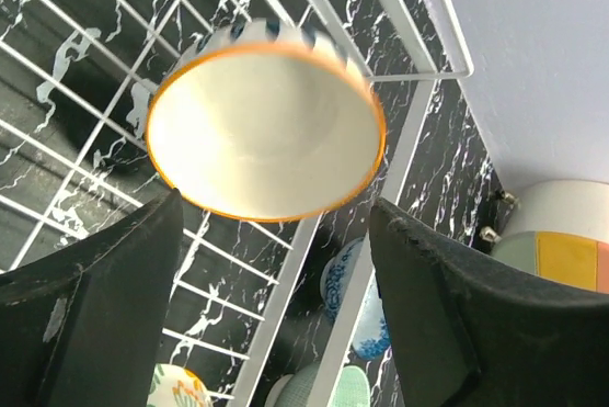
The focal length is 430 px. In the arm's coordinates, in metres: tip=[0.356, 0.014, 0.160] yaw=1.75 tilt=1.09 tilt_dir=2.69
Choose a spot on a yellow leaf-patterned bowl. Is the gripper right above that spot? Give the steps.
Yellow leaf-patterned bowl: at (175, 386)
Going straight down, the gripper lands at: (86, 167)
Error right in the image ≈ 0.019 m
Error up in the image ≈ -0.116 m
Image right, in the arm's axes = (cos(yaw), sin(yaw)) = (cos(1.75), sin(1.75)) = (-0.178, 0.984)
Image up, in the arm's axes = (-sin(yaw), cos(yaw)) = (-0.984, -0.178)
Move = error right * image right + error up * image up = 0.019 * (-0.178, 0.984) + (-0.116) * (-0.984, -0.178) = (0.111, 0.039) m
Goal = tip + move = (0.356, 0.014) + (0.111, 0.039) = (0.467, 0.053) m
Distance to move = sqrt(0.111^2 + 0.039^2) = 0.118 m
Lined up (within 0.02 m)? 0.118 >= 0.02, so no
